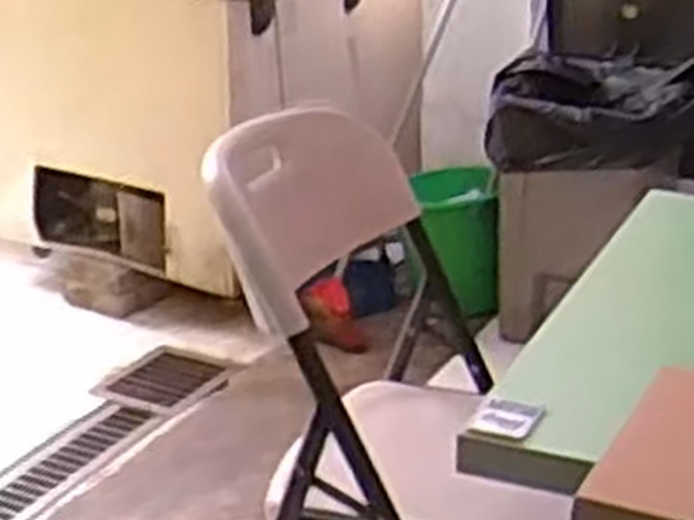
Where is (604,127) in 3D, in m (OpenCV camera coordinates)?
(0.603, -0.313, 2.877)

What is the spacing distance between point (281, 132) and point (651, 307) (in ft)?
2.075

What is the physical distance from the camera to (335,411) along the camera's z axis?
4.833 ft

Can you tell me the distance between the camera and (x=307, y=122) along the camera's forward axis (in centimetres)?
170.8

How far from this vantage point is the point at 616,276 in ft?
6.094

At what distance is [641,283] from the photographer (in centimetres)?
185.7

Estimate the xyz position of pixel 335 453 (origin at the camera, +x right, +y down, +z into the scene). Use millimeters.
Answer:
(-13, 229, 1467)

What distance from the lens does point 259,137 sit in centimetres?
170.2

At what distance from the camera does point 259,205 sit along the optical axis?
1735mm

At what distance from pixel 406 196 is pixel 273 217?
0.204 meters

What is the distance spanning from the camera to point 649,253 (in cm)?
180.0

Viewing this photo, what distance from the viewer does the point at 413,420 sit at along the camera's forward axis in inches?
71.44

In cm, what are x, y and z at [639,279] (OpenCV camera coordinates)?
(44.5, 2.9, 185.3)

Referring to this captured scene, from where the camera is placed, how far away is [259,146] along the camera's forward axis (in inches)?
67.19
